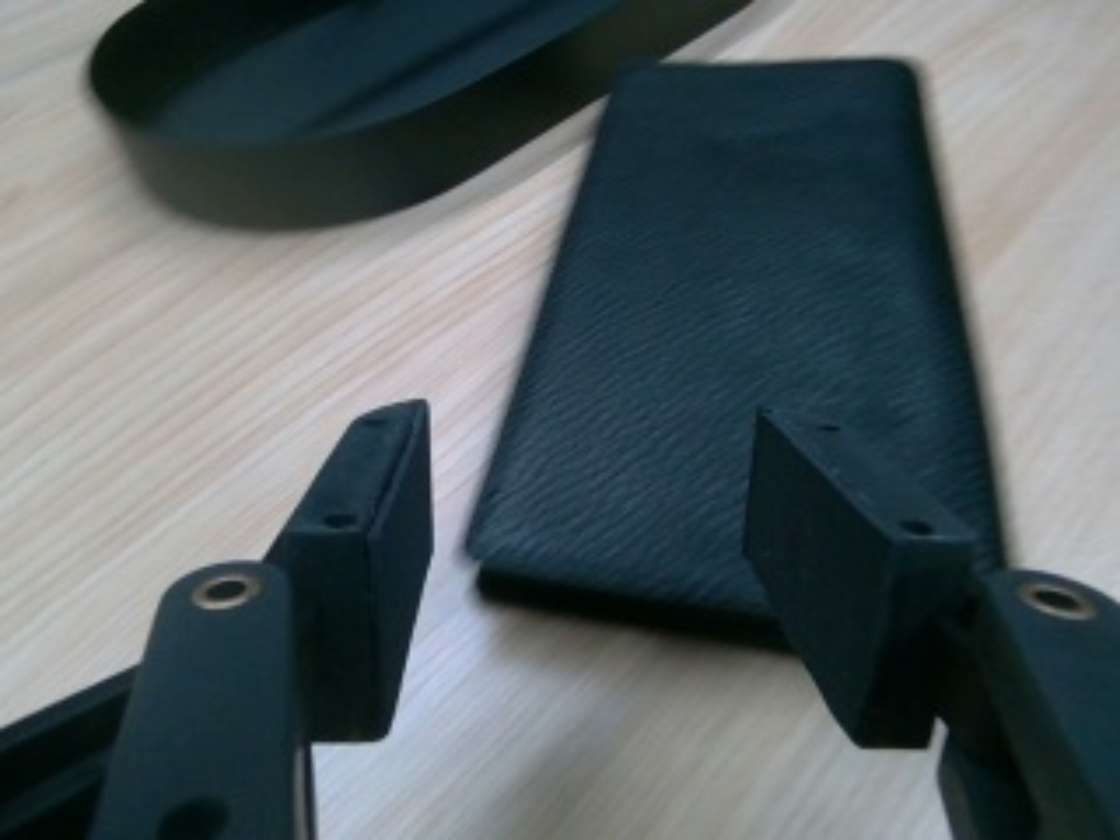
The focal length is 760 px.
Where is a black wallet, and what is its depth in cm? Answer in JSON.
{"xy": [750, 292], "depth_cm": 17.9}
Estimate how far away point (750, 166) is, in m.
0.209
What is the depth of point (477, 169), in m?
0.243
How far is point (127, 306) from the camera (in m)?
0.220
